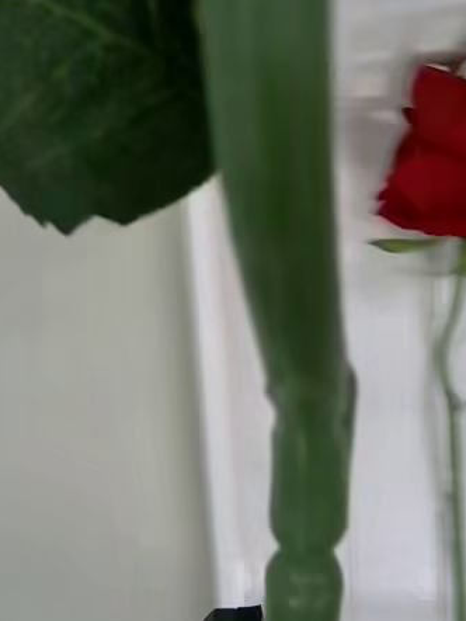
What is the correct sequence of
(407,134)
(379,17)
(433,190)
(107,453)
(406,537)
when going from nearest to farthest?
(379,17) < (433,190) < (407,134) < (406,537) < (107,453)

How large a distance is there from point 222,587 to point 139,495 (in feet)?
0.25

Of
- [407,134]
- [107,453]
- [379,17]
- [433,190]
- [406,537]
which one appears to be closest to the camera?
[379,17]

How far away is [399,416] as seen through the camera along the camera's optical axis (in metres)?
0.28

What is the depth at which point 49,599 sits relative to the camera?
33.8 centimetres

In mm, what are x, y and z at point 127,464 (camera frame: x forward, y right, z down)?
(323, -62, 91)

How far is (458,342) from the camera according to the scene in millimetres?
275

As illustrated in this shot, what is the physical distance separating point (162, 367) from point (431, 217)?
0.17 metres

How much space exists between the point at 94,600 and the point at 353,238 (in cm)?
26.7

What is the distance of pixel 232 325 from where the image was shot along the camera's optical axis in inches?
11.81

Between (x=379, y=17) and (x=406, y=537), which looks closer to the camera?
(x=379, y=17)

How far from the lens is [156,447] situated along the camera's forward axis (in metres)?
0.32

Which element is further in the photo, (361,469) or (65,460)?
(65,460)

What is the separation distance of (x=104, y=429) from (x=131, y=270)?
9.4 cm

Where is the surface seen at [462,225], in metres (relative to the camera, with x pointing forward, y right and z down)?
(0.219, 0.092, -0.034)

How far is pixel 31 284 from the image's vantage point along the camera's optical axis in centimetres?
32.5

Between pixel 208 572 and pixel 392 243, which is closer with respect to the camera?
pixel 392 243

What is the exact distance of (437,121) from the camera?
21.5 cm

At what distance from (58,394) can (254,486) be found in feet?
0.42

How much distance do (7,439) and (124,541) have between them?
0.309 ft

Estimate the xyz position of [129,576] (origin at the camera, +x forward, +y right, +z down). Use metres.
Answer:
(0.328, -0.063, 0.162)

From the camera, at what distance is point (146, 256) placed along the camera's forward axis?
312 mm

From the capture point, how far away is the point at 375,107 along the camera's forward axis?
27.1 centimetres
